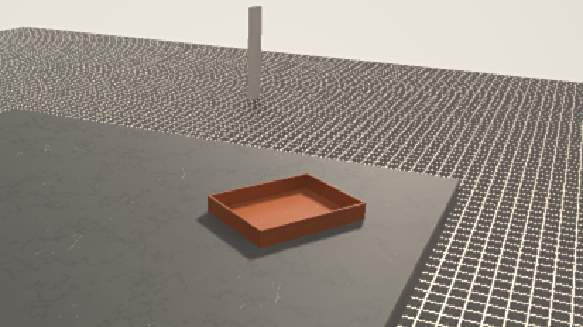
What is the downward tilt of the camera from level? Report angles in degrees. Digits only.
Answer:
20
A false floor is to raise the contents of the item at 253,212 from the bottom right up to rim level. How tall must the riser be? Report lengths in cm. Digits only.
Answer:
1.9
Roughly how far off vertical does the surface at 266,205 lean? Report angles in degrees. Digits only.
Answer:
89
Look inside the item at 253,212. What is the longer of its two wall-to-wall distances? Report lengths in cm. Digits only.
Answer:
14.4
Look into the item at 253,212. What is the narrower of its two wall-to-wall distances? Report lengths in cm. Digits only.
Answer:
11.1
